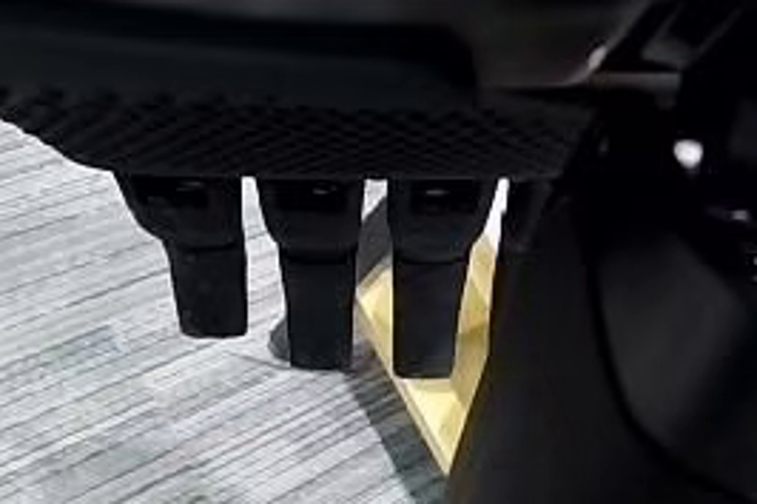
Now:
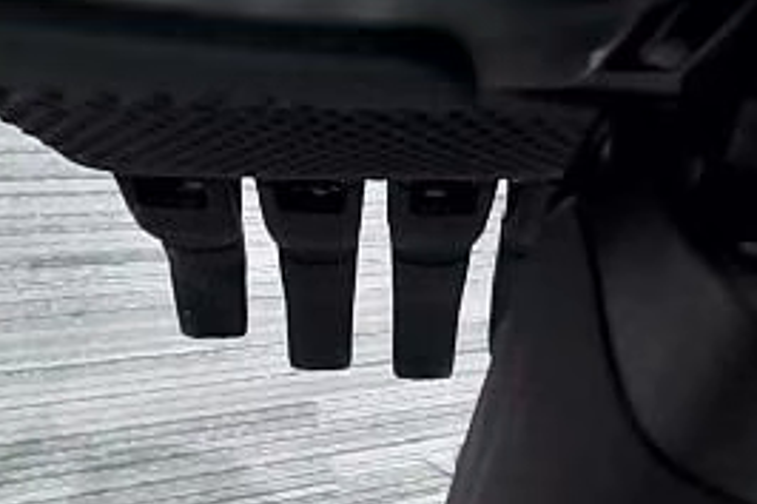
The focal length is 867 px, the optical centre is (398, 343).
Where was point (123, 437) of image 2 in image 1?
out of view
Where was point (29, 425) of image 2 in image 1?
out of view
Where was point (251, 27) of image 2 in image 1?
on the gripper
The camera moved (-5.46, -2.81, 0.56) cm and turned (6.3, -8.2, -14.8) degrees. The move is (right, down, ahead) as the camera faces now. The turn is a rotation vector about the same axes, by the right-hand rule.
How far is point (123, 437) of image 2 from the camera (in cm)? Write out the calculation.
Same point in image 1: out of view, so can't triangulate
Depth by eye ≈ 55.3 cm
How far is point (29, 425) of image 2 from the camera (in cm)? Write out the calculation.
Same point in image 1: out of view, so can't triangulate
Depth by eye ≈ 54.1 cm
